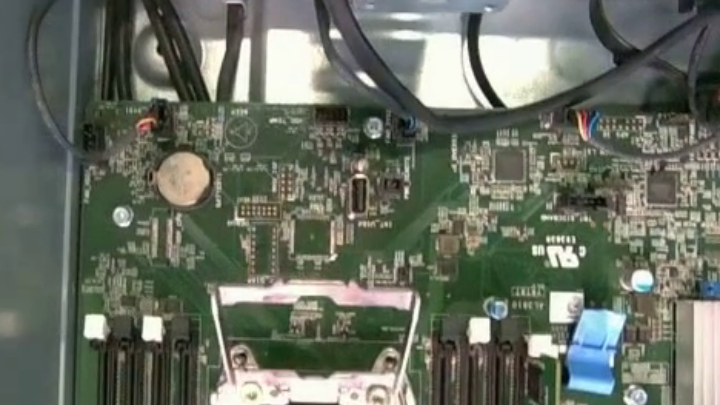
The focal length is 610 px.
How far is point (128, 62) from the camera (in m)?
0.248
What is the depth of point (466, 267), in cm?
23.0
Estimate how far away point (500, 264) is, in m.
0.230
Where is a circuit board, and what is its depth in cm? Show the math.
Location: (314, 244)
Edges: (77, 341), (676, 341)
Size in pixels = 676 - 77 = 599 px
Physical size ~ 22.5 cm
Depth = focal length * physical size / size in pixels = 610 * 22.5 / 599 = 22.9 cm
